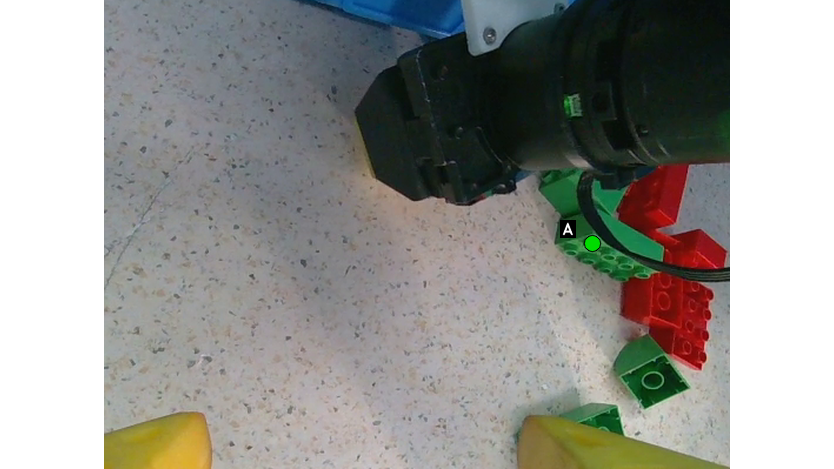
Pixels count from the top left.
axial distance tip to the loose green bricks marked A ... 201 millimeters.
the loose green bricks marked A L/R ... Right.
